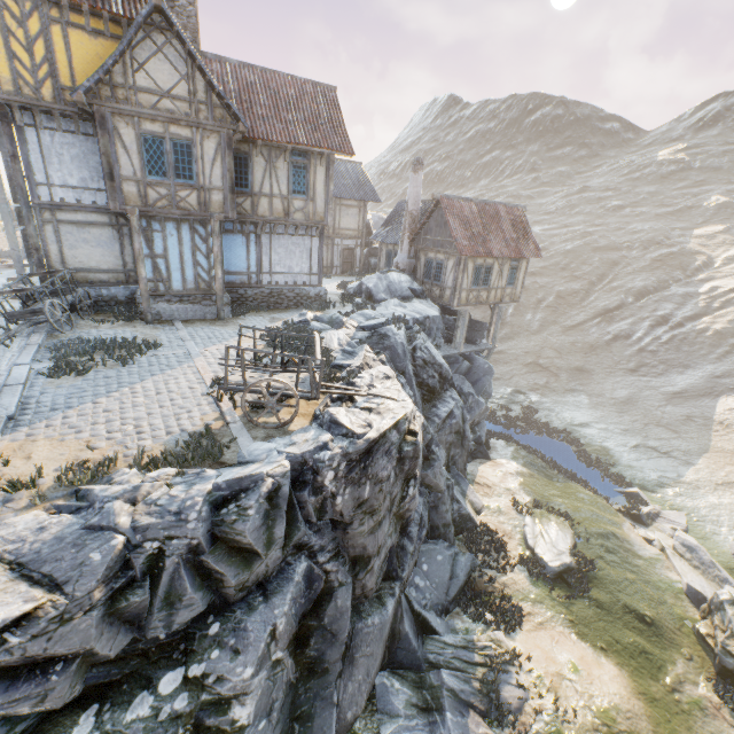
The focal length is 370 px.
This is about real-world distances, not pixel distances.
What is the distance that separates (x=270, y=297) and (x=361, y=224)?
1534 centimetres

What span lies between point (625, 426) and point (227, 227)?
30806 millimetres

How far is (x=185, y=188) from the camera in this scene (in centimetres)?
1330

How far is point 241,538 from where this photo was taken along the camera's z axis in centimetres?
580

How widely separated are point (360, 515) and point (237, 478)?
2.72 metres

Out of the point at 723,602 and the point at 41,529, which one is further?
the point at 723,602

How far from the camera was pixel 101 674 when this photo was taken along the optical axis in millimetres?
5367

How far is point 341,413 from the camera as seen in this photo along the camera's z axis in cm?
796

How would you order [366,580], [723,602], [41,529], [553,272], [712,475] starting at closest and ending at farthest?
[41,529], [366,580], [723,602], [712,475], [553,272]

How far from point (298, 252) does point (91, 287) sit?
28.5 feet

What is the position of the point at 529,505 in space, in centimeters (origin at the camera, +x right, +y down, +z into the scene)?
(801, 683, 1812)

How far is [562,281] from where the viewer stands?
4816cm

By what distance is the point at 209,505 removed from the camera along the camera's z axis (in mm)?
5793

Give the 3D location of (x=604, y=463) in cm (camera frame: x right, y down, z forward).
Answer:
(1597, 650, 2462)

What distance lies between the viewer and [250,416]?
7.77 meters

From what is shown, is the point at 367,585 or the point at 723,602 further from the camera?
the point at 723,602

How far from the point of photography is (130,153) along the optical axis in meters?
12.3

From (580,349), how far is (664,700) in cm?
3238

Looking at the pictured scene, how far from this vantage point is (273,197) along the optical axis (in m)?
15.9

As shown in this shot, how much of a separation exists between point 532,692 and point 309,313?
13.9 m

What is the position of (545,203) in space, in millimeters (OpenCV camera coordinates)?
(36931, -33844, 76000)

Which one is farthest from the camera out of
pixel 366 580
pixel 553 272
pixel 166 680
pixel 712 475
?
pixel 553 272

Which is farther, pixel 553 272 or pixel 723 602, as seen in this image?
pixel 553 272
